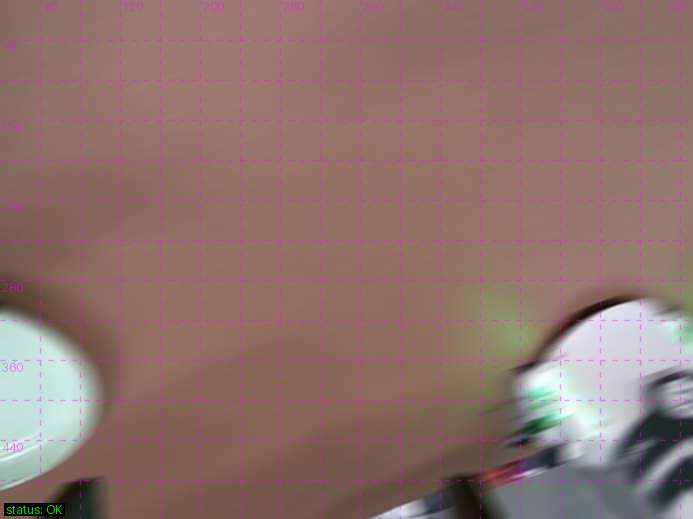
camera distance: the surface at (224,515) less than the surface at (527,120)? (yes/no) No.
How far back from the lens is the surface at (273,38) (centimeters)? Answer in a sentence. From where the picture was taken, the surface at (273,38) is about 33.2 centimeters away.
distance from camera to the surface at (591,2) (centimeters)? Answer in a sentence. The surface at (591,2) has a depth from the camera of 38.8 centimeters.
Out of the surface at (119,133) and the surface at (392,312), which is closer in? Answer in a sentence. Between the surface at (119,133) and the surface at (392,312), the one closer to the camera is the surface at (119,133).
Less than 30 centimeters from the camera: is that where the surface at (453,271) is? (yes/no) No.
